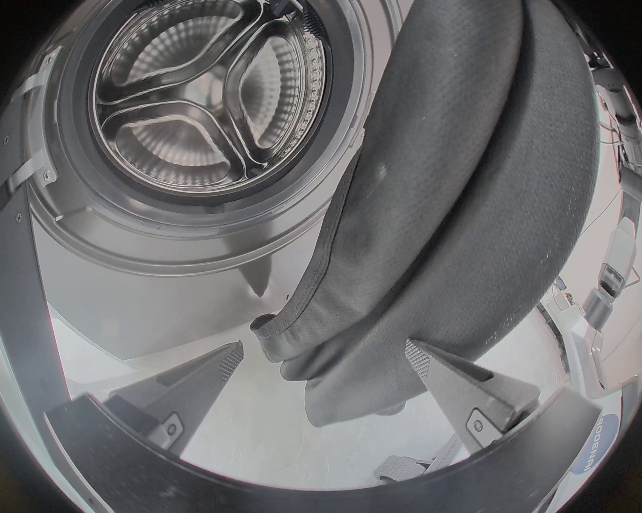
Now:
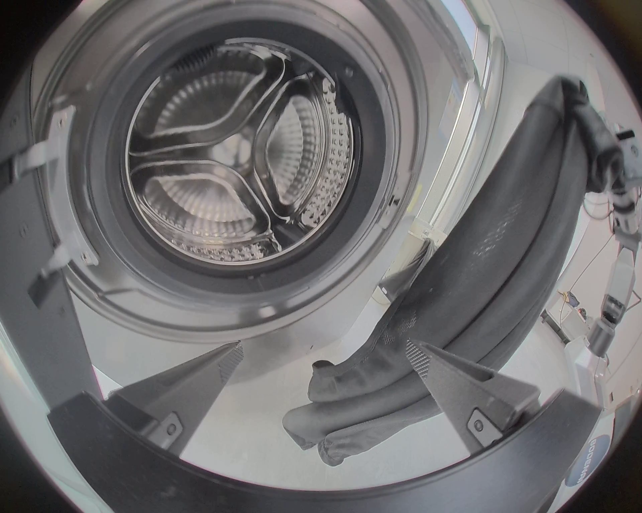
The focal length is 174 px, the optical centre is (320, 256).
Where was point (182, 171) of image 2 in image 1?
[154, 114]
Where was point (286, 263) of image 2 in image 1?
[253, 191]
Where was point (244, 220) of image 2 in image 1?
[218, 164]
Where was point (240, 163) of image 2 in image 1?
[213, 104]
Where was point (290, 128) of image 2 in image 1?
[269, 71]
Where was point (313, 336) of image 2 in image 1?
[287, 281]
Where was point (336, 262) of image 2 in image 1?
[305, 185]
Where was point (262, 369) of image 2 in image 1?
[236, 318]
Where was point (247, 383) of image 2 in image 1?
[221, 334]
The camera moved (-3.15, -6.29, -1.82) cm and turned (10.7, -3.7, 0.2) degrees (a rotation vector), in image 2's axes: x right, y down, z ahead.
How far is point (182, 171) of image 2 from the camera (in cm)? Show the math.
In image 1: (154, 114)
Lens distortion: too large to triangulate
Depth ≈ 29.4 cm
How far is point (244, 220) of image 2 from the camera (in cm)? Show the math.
In image 1: (218, 164)
Lens distortion: too large to triangulate
Depth ≈ 45.7 cm
